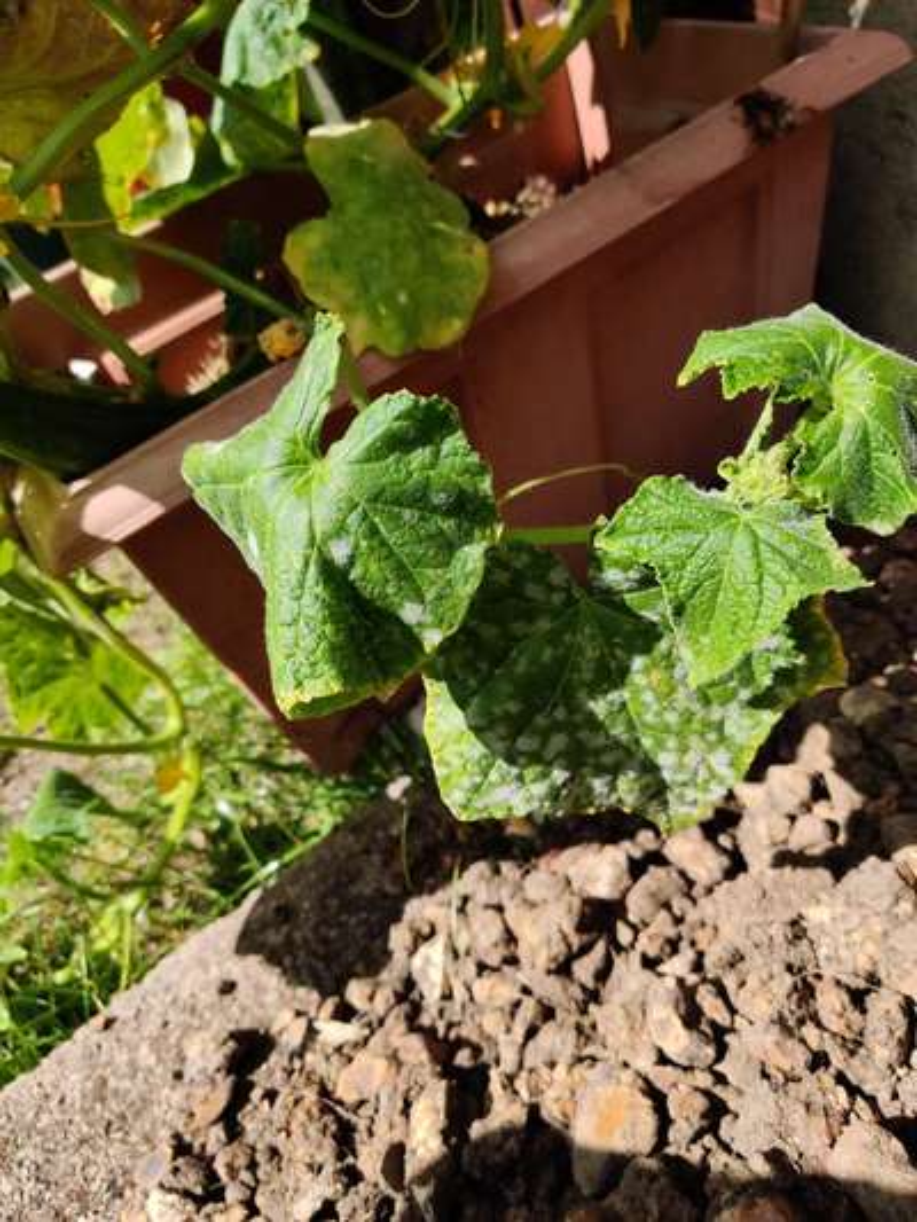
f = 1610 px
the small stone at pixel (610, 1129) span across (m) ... 0.04
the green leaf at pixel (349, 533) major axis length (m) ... 0.14
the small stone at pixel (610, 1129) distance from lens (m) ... 0.69
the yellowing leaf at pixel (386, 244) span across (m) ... 0.11
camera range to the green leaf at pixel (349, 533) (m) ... 0.61
